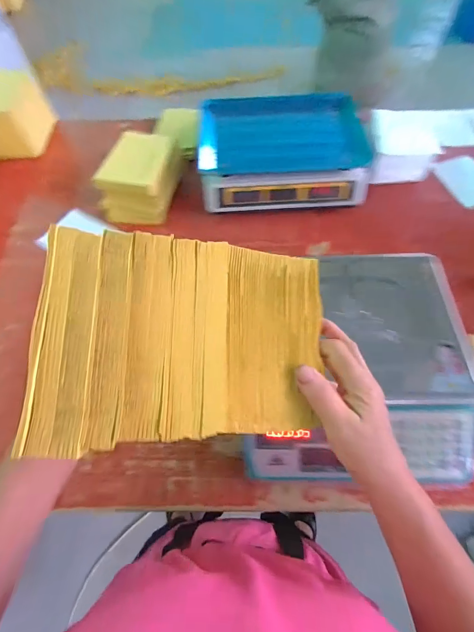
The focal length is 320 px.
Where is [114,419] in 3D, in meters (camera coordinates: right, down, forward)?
(-0.086, 0.073, 0.223)

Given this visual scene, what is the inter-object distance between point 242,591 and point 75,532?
0.952ft

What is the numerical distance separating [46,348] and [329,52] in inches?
111.10

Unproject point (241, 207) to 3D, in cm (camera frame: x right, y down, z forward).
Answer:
(0.9, -22.0, 64.2)

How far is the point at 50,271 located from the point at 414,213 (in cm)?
69.6

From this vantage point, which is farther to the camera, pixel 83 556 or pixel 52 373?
pixel 83 556

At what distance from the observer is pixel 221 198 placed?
0.625m

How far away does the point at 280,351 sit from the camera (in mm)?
282

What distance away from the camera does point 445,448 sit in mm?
412

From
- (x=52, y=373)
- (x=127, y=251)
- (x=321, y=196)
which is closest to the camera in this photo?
(x=52, y=373)

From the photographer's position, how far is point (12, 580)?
29.1 cm

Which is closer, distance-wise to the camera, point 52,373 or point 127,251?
point 52,373

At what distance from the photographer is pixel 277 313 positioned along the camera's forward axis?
290mm

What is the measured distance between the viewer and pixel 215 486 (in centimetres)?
45.6

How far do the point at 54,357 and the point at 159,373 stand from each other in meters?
0.072

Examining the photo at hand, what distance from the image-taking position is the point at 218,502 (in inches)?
17.70

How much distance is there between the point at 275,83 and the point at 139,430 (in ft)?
8.413

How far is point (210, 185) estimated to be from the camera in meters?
0.613

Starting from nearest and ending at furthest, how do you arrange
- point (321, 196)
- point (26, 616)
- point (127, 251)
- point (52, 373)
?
point (52, 373)
point (127, 251)
point (26, 616)
point (321, 196)

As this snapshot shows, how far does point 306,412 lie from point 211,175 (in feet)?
1.620

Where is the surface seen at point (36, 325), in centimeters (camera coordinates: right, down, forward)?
(-13.8, 0.6, 21.8)

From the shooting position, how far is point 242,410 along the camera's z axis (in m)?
0.256

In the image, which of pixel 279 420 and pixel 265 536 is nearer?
pixel 279 420
